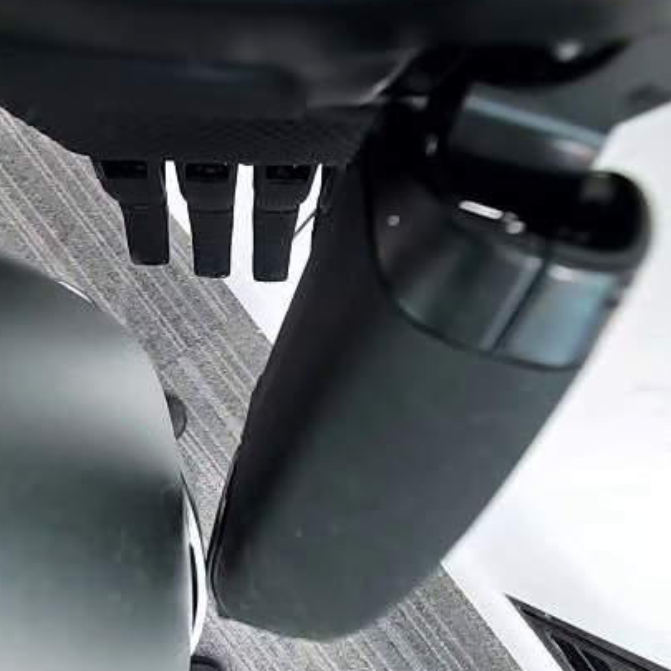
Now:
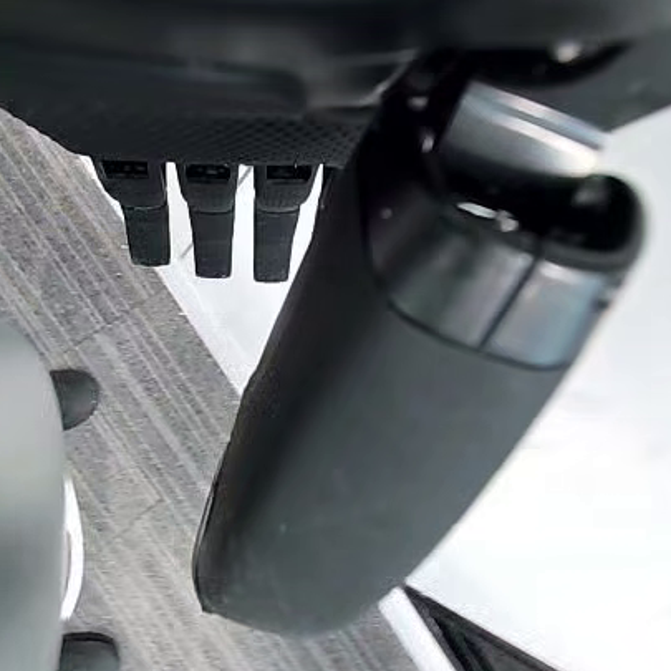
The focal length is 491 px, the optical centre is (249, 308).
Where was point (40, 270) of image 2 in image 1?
[124, 299]
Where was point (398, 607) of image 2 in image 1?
[511, 629]
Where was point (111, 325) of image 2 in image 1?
[193, 348]
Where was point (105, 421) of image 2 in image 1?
[193, 443]
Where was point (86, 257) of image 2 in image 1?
[165, 284]
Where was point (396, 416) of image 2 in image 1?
on the gripper
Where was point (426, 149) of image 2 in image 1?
on the gripper
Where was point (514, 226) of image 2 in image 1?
on the gripper
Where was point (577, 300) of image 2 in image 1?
on the gripper
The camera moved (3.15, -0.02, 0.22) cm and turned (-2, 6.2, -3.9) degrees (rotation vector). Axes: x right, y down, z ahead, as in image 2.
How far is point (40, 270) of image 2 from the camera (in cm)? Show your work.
In image 1: (124, 299)
Lens distortion: small
Corrected for the turn = (124, 299) rotated by (2, -6.2, 3.9) degrees = (67, 271)
Parallax in x = 67 − 40 = 27 px
Pixels from centre = 67 − 249 = -182 px
Depth = (focal length × move right − pixels from centre × move ahead) / parallax = (491 × 3.15 − (-182) × 0.22) / 27 = (1546.65 − (-40.04)) / 27 = 1586.69 / 27 = 58.8 cm
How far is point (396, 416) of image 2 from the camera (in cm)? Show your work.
In image 1: it moves with the camera, so can't triangulate
Estimated depth ≈ 4.8 cm
